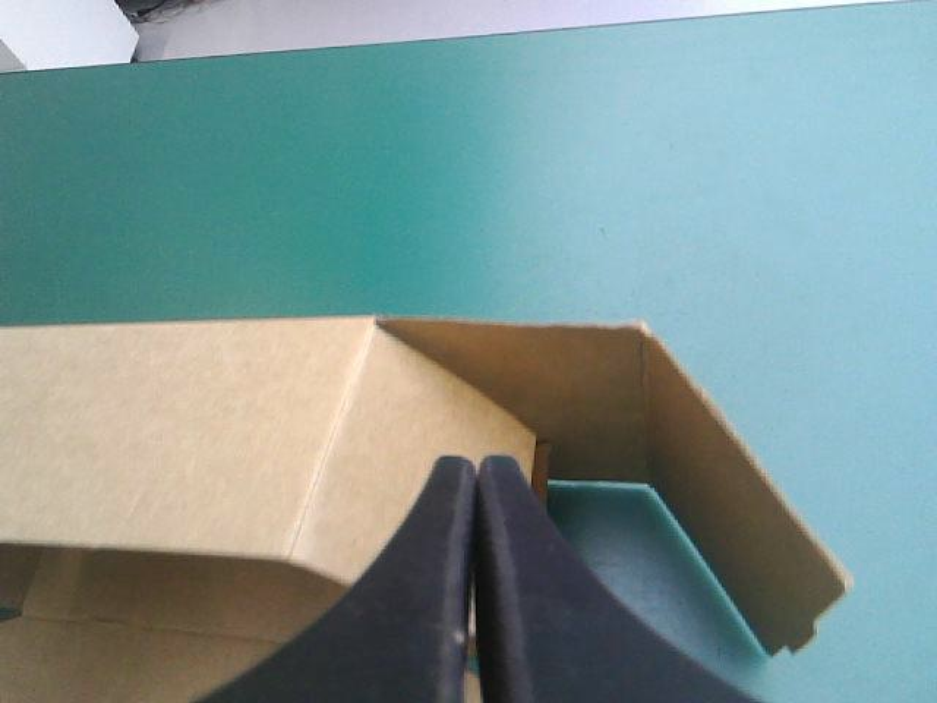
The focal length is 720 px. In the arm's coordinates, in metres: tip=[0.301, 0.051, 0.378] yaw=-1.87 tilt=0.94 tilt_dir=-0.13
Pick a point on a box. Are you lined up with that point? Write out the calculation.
Box: pixel (210, 475)
Where the gripper would land if it went straight down: (587, 687)
Error right in the image ~ -0.127 m
Error up in the image ~ 0.056 m
Image right, in the arm's axes = (cos(yaw), sin(yaw)) = (cos(-1.87), sin(-1.87)) = (-0.295, -0.956)
Image up, in the arm's axes = (-sin(yaw), cos(yaw)) = (0.956, -0.295)
Move = error right * image right + error up * image up = -0.127 * (-0.295, -0.956) + 0.056 * (0.956, -0.295) = (0.091, 0.105) m
Goal = tip + move = (0.301, 0.051) + (0.091, 0.105) = (0.392, 0.156) m
Distance to move = sqrt(0.091**2 + 0.105**2) = 0.139 m
Lined up (within 0.02 m)? 0.139 >= 0.02, so no
